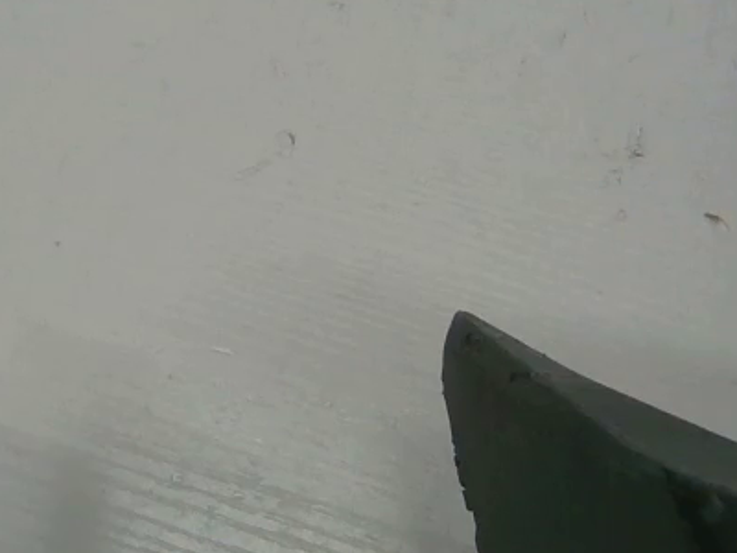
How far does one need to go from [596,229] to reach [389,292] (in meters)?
0.059

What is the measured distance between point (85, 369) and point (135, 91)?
93mm

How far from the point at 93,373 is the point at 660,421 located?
0.465ft

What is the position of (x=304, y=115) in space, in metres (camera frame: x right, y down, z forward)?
(-0.020, -0.049, 0.240)

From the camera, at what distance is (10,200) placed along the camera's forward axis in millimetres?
220

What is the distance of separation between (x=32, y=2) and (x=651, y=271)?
212 millimetres

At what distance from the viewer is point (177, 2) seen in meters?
0.259

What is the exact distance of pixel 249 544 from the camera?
0.600 feet

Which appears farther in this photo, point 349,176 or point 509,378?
point 349,176

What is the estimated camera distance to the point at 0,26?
0.819 ft

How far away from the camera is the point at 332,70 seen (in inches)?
9.79

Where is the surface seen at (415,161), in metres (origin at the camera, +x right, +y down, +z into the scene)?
(0.013, -0.033, 0.235)

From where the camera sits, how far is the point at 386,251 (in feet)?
0.723

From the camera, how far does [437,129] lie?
0.789ft

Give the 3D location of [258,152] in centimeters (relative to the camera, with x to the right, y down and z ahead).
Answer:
(-3.3, -3.7, 23.3)

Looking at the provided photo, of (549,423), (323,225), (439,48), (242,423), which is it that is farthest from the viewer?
(439,48)

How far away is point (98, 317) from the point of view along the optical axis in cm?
20.5

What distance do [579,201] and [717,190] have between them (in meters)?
0.037

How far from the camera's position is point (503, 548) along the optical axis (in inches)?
4.93

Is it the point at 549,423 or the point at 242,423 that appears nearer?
the point at 549,423

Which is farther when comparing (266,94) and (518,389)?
(266,94)

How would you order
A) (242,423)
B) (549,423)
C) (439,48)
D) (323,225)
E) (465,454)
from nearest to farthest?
(549,423) < (465,454) < (242,423) < (323,225) < (439,48)

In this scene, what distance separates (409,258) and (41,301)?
0.101 meters
